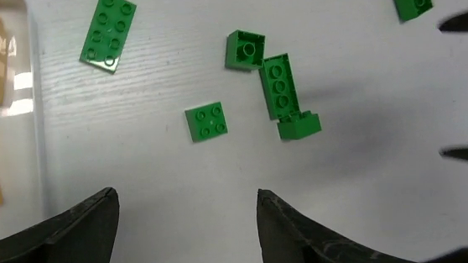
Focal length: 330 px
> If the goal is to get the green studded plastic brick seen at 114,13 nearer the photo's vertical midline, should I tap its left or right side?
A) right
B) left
B
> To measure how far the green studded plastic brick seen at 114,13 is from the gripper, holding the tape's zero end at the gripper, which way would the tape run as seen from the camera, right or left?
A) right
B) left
B
